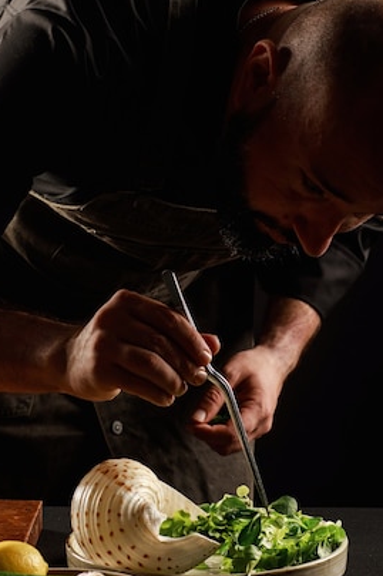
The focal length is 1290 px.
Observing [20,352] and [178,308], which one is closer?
[20,352]

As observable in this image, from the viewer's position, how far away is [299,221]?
204 cm

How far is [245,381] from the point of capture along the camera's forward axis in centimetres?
228

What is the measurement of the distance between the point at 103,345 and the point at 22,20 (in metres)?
0.50

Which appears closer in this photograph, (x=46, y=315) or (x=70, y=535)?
(x=70, y=535)

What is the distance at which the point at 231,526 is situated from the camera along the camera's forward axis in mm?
1710

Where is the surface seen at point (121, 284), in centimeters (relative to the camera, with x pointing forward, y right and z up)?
(244, -13, 1)

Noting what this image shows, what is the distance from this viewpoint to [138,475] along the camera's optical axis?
1770 mm

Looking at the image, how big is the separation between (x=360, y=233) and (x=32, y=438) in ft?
2.57

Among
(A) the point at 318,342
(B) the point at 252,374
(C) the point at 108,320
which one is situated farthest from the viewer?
(A) the point at 318,342

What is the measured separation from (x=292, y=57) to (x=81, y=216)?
20.2 inches

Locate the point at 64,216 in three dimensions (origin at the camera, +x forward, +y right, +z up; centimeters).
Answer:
(231, -23, 13)

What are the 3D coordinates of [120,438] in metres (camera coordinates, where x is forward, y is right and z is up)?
(2.51, -0.14, -0.29)

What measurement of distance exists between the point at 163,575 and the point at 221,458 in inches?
38.7

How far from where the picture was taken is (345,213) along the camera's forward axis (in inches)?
78.1

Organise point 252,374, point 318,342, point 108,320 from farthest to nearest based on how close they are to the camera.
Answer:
1. point 318,342
2. point 252,374
3. point 108,320

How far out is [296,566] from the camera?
168 cm

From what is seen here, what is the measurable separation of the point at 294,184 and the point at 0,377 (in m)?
0.54

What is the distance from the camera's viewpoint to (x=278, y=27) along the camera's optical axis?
2039 mm

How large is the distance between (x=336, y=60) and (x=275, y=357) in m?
0.71

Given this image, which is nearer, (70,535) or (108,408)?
(70,535)

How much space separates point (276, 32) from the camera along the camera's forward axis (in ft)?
6.69

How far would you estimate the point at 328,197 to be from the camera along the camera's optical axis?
197cm
